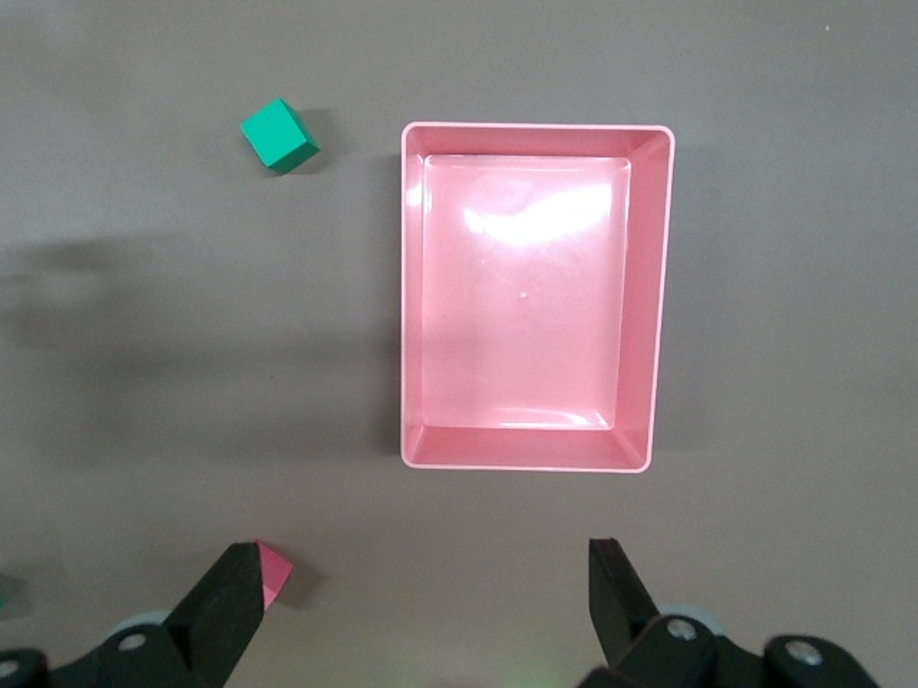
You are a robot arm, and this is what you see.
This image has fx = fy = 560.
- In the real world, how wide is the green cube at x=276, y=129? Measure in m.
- 0.052 m wide.
